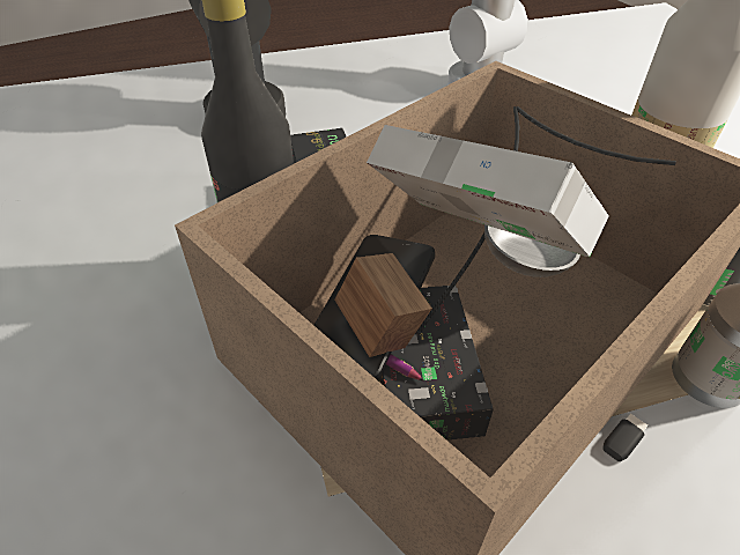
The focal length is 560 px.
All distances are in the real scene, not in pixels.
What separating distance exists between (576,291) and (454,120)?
226mm

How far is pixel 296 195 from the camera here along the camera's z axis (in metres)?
0.485

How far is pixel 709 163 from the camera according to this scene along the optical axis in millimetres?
497

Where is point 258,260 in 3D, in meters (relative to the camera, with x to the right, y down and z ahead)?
(-0.098, -0.015, 0.494)

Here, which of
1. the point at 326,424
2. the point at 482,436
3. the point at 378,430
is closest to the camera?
the point at 378,430

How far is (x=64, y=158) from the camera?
781mm

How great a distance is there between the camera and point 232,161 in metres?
0.467

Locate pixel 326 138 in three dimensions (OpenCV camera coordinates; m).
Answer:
(-0.052, -0.168, 0.677)

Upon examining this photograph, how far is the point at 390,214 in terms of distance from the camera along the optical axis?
23.92 inches

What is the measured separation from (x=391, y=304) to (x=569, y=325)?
9.43 inches

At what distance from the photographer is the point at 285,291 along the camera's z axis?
54.6 centimetres

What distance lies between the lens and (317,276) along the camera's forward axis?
0.572m

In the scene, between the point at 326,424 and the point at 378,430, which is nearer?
the point at 378,430

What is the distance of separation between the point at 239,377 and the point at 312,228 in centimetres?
15.4

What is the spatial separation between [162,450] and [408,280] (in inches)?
10.07

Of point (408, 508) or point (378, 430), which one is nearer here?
point (378, 430)

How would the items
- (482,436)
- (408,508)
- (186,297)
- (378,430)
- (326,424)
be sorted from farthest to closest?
(186,297), (482,436), (326,424), (408,508), (378,430)

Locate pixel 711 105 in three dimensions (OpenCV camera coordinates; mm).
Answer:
(325, -163, 533)

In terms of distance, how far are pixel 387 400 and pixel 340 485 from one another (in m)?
0.171

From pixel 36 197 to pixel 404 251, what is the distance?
50.5cm

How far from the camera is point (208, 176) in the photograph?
0.755 metres

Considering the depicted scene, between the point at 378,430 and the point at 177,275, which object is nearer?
the point at 378,430

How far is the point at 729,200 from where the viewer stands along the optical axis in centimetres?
50.1
